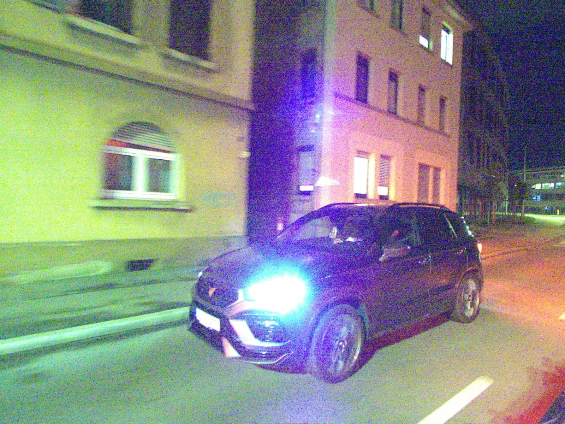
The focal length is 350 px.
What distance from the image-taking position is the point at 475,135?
102 ft

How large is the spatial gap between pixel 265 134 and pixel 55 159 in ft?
26.1

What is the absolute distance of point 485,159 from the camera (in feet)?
112

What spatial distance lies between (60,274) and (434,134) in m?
14.0

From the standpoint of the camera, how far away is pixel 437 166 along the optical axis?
1550 cm

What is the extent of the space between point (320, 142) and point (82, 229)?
271 inches

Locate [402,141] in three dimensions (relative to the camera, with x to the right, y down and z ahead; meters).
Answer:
(4.60, -2.61, 13.18)

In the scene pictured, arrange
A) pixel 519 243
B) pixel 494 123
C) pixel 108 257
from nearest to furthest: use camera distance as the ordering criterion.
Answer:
pixel 108 257 < pixel 519 243 < pixel 494 123

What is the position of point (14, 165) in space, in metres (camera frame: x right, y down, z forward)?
(-4.38, -0.73, 5.96)

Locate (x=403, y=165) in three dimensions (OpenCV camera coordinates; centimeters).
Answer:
(470, -174, 1329)

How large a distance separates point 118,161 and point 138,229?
58.0 inches

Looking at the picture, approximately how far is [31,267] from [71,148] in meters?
2.07

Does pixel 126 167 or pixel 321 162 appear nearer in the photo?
pixel 126 167

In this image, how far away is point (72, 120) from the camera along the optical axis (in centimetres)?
642

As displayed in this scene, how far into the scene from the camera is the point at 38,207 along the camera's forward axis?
6211mm

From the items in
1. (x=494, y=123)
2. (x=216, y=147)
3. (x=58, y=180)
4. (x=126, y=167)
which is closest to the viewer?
(x=58, y=180)

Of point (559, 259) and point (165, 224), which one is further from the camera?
point (559, 259)

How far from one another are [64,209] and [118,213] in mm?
889

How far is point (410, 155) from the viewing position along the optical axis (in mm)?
13585

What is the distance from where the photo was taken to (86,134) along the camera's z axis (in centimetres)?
659

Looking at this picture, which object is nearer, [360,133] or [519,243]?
[360,133]

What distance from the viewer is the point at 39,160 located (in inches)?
243

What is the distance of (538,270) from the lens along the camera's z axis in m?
8.63
